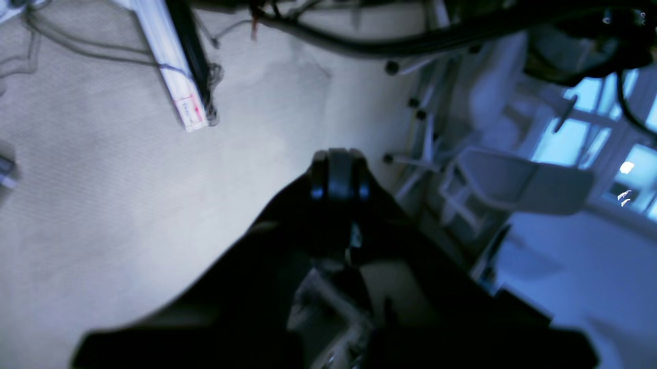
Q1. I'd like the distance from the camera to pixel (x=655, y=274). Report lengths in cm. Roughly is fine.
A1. 90

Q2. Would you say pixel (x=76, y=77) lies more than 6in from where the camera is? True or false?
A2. true

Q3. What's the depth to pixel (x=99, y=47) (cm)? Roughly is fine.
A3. 35

